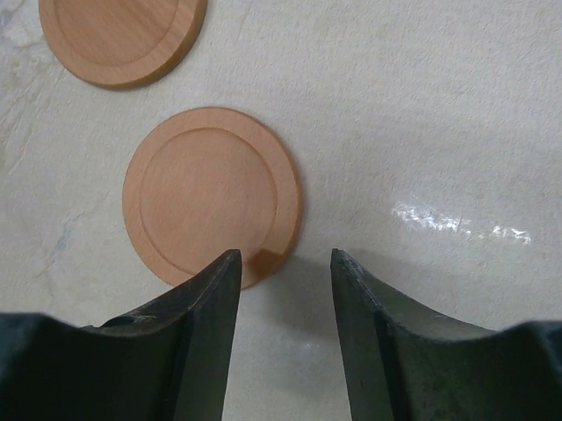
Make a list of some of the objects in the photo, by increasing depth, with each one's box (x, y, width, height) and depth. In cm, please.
- round wooden coaster: [123, 108, 180, 180], 16.6 cm
- round wooden coaster: [39, 0, 167, 89], 17.0 cm

